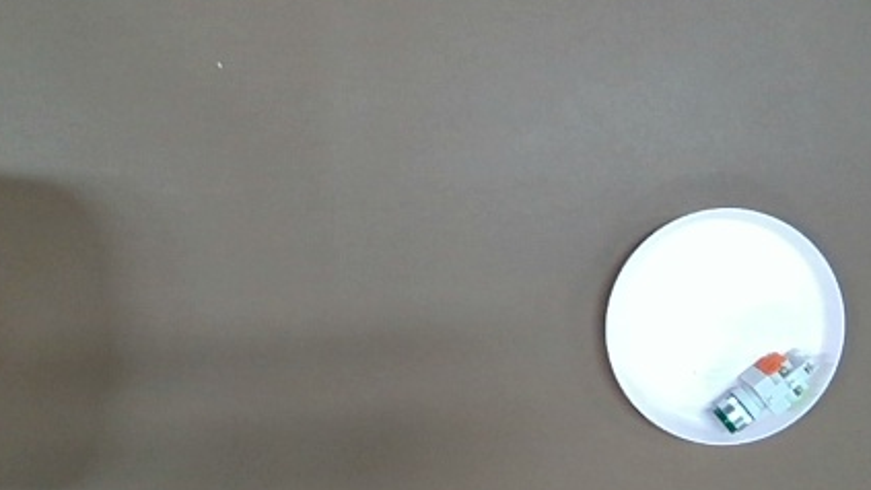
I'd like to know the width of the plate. Approximately 185 millimetres
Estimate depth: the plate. Approximately 627 millimetres
